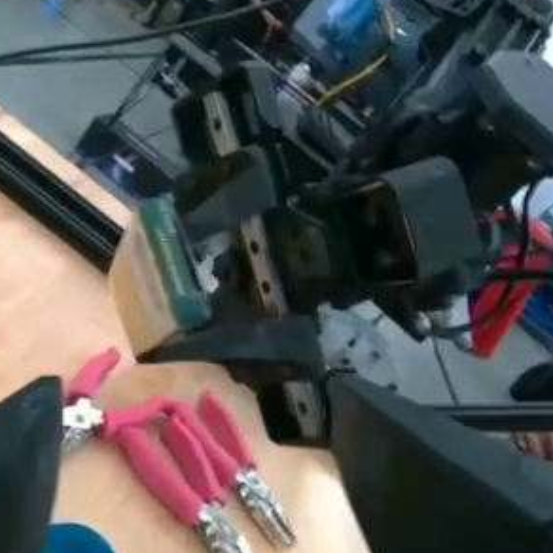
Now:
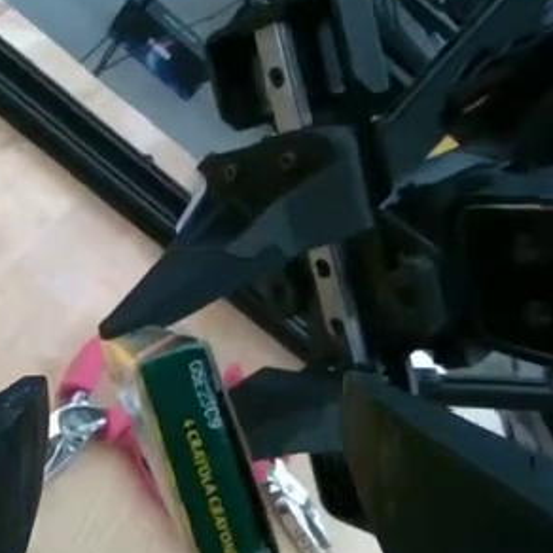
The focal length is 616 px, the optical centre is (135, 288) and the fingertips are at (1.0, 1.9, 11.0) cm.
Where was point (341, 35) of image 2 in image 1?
[255, 96]
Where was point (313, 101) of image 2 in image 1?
[241, 139]
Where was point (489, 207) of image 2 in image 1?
[350, 193]
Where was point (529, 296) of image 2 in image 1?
[378, 247]
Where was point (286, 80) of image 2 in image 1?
[223, 124]
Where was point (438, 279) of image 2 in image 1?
[323, 240]
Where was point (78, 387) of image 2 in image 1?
[80, 394]
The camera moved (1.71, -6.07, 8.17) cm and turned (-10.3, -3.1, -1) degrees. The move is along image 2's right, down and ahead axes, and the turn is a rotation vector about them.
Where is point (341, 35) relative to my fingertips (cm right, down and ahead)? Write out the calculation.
In image 1: (255, 96)
Lens distortion: small
Without the rotation = (255, 96) rotated by (10.3, 3.1, 1) degrees = (306, -35)
Disparity in y = -35 − 35 = -70 px
Pixels from centre = -35 − 288 = -323 px
Depth = (focal length × move down − pixels from centre × move ahead) / disparity = (616 × (-6.07) − (-323) × 8.17) / (-70) = (-3739.12 − (-2638.91)) / (-70) = -1100.21 / (-70) = 15.7 cm
Right of the camera = (x − centre x) × depth / focal length = (341 − 135) × 15.7 / 616 = 5.3 cm
Down from the camera = (y − centre y) × depth / focal length = (35 − 288) × 15.7 / 616 = -6.4 cm
From the fingertips = (right, down, depth) − fingertips = (5.3, -6.4, 15.7) − (1.0, 1.9, 11.0) = (4.3, -8.3, 4.7) cm
Would closing now pinch that exact spot? no
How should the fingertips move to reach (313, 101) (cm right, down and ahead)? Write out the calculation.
In image 1: (241, 139)
Lens distortion: small
Without the rotation = (241, 139) rotated by (10.3, 3.1, 1) degrees = (287, 15)
Disparity in y = 15 − 101 = -86 px
Pixels from centre = 15 − 288 = -273 px
Depth = (focal length × move down − pixels from centre × move ahead) / disparity = (616 × (-6.07) − (-273) × 8.17) / (-86) = (-3739.12 − (-2230.41)) / (-86) = -1508.71 / (-86) = 17.5 cm
Right of the camera = (x − centre x) × depth / focal length = (313 − 135) × 17.5 / 616 = 5.1 cm
Down from the camera = (y − centre y) × depth / focal length = (101 − 288) × 17.5 / 616 = -5.3 cm
From the fingertips = (right, down, depth) − fingertips = (5.1, -5.3, 17.5) − (1.0, 1.9, 11.0) = (4.1, -7.2, 6.5) cm
Would closing now pinch that exact spot? no
